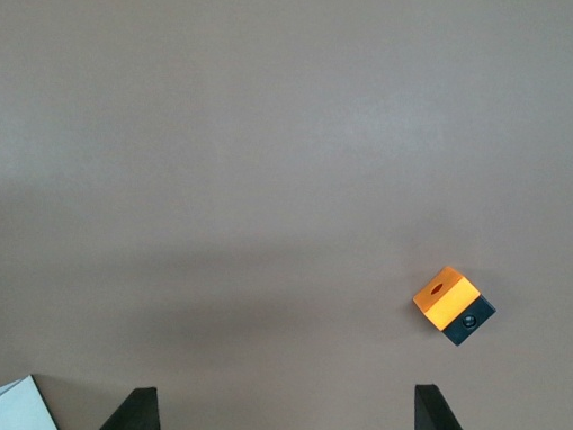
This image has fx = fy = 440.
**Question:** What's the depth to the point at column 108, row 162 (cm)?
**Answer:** 63.9 centimetres

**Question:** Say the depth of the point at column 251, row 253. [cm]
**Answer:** 63.5 centimetres

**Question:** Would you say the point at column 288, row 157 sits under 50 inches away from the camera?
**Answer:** yes

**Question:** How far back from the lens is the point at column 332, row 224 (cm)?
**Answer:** 62.2 centimetres

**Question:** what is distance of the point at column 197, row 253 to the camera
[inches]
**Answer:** 25.2 inches

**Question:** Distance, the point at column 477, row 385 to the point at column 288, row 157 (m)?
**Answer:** 0.443 metres

